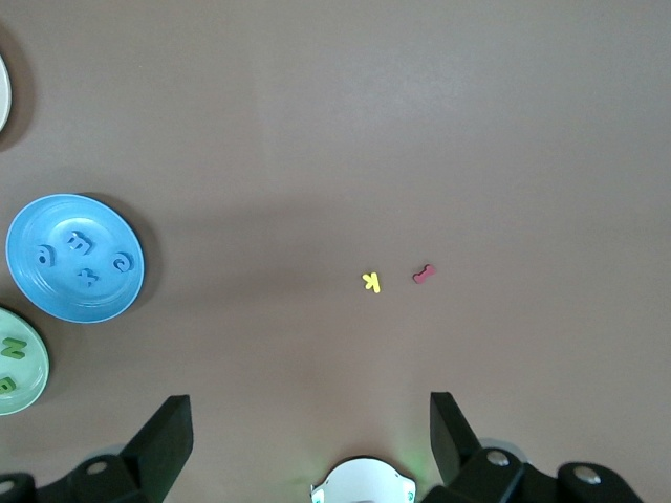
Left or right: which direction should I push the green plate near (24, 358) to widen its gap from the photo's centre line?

Left

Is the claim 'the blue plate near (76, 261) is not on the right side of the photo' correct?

Yes

